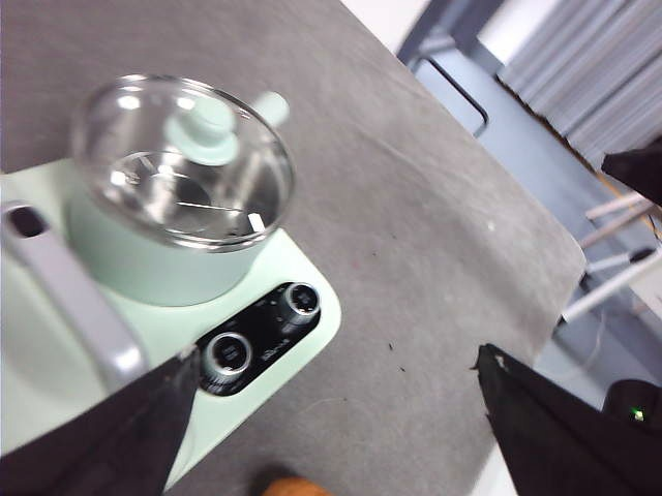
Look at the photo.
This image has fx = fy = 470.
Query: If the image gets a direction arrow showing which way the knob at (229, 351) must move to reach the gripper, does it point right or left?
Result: Right
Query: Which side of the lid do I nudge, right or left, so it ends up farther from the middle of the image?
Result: Right
